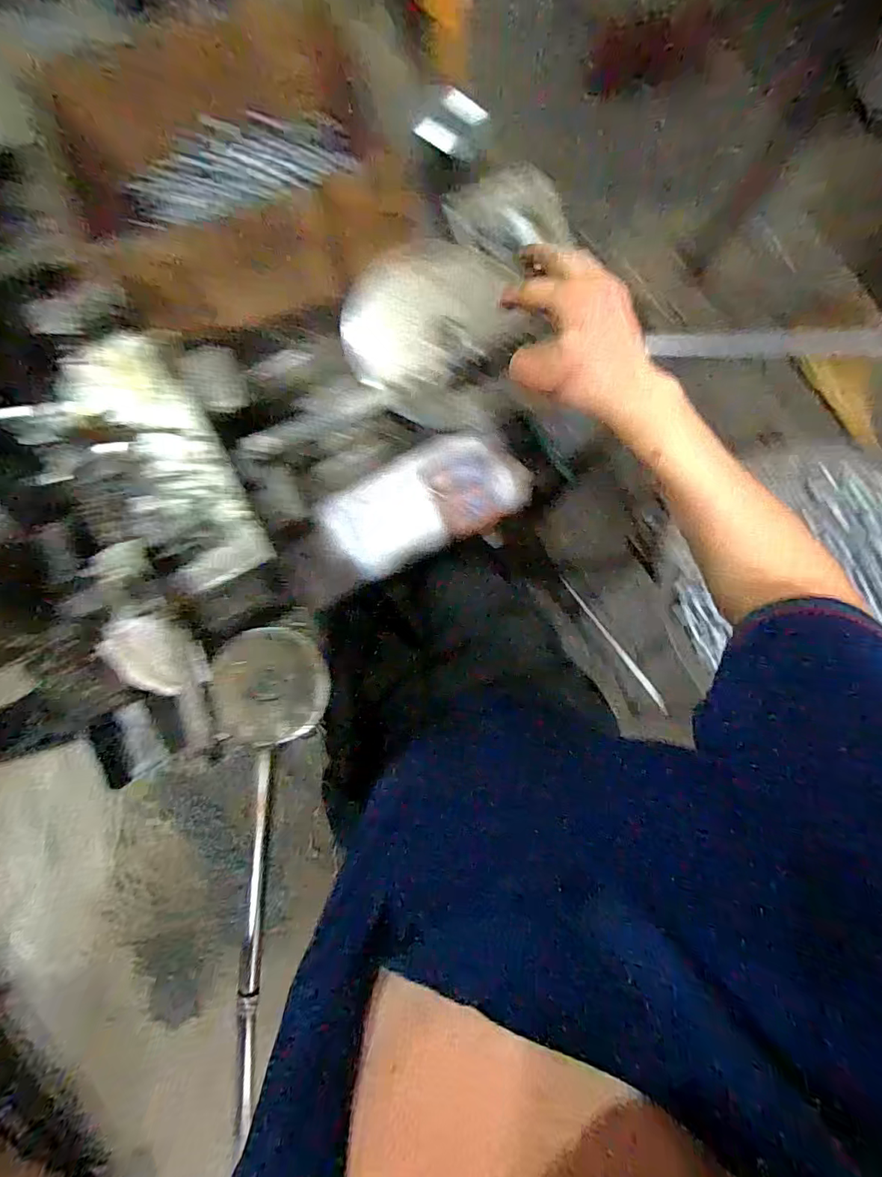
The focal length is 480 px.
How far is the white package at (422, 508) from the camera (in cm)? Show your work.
Edges: (323, 554), (515, 458)
Real size ≈ 26.1 cm
Size in the image = sqrt((515 - 323)^2 + (554 - 458)^2) = 215 px
Depth = focal length * real size / size in the image = 480 * 26.1 / 215 = 58.3 cm
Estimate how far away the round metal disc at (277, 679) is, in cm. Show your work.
Edges: (269, 625), (269, 748)
Real size ≈ 10.8 cm
Size in the image = 748 - 625 = 123 px
Depth = focal length * real size / size in the image = 480 * 10.8 / 123 = 42.1 cm
